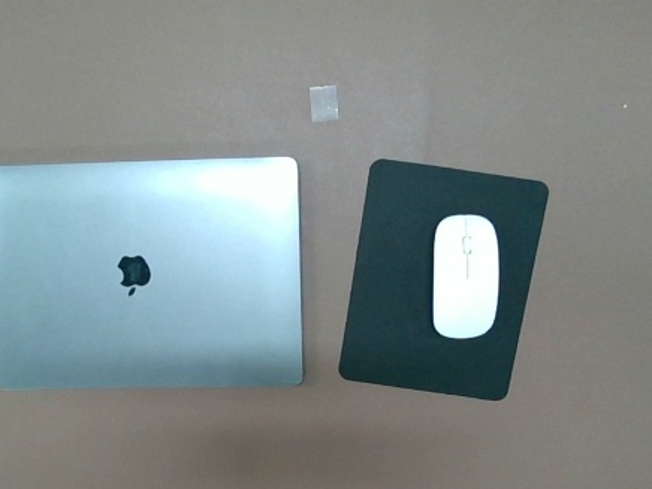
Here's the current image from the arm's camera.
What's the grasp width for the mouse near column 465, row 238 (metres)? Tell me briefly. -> The mouse near column 465, row 238 is roughly 0.059 metres across.
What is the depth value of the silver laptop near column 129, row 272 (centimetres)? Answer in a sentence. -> The silver laptop near column 129, row 272 appears at a camera distance of 53.6 centimetres.
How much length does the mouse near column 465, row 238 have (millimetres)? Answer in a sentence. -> The span of the mouse near column 465, row 238 along its longest direction is 111 millimetres.
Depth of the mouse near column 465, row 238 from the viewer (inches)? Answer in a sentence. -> The mouse near column 465, row 238 lies at roughly 20.1 inches from the camera.
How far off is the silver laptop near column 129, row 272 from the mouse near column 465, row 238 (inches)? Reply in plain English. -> Straight-line distance, the mouse near column 465, row 238 to the silver laptop near column 129, row 272: 12.0 inches.
